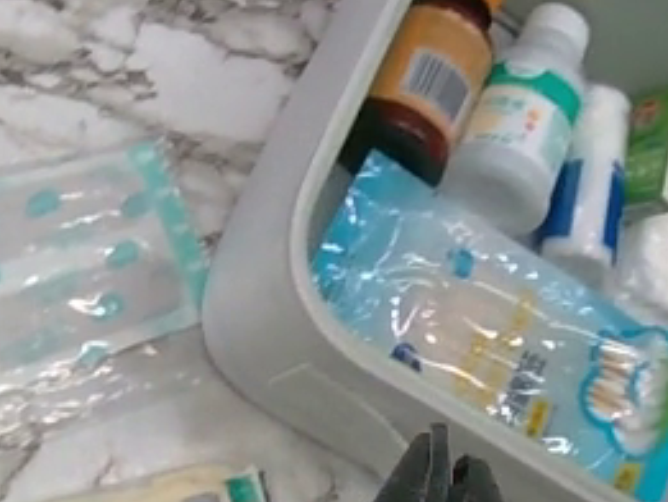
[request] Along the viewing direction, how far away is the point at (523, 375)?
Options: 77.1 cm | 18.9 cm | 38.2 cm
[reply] 38.2 cm
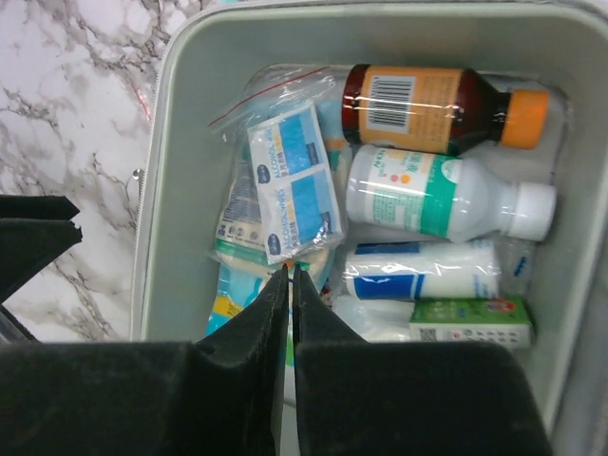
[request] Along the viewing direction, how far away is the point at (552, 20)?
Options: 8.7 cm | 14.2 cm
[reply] 14.2 cm
